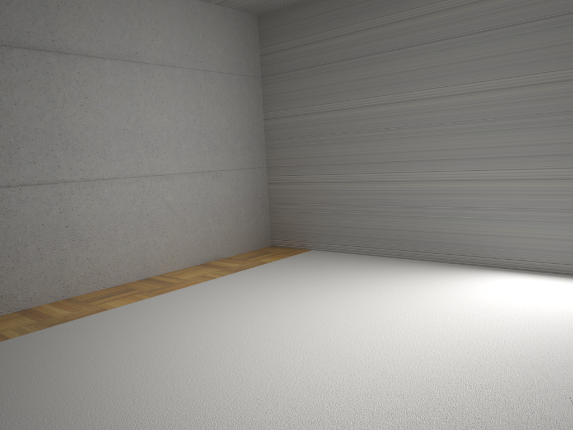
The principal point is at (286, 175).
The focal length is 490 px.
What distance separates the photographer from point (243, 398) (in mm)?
2493

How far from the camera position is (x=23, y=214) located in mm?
4369

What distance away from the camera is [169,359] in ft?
10.0

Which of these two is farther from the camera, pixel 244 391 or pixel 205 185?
pixel 205 185

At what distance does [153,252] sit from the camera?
5379mm

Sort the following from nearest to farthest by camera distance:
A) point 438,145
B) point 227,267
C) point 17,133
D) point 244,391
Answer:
point 244,391 < point 17,133 < point 438,145 < point 227,267

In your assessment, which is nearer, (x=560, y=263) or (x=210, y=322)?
(x=210, y=322)

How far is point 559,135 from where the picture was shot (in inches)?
174

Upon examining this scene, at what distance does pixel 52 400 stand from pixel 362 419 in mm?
1617

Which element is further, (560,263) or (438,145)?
(438,145)

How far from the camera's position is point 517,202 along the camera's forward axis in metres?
4.69

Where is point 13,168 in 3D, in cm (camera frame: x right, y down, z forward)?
(-238, -6, 432)

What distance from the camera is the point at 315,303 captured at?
4049mm

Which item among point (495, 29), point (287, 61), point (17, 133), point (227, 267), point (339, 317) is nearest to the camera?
point (339, 317)

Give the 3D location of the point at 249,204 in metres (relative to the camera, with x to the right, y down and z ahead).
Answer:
(-0.48, 0.38, 6.51)

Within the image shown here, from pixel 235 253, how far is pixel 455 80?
10.9ft

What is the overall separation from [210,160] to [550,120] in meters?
3.67

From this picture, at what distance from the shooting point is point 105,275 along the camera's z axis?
4.95m

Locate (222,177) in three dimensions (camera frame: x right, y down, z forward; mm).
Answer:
(-798, 29, 6159)

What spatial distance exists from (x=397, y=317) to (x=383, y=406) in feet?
4.26

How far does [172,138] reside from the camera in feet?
18.4

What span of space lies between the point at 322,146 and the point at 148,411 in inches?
164

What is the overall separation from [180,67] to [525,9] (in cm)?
362
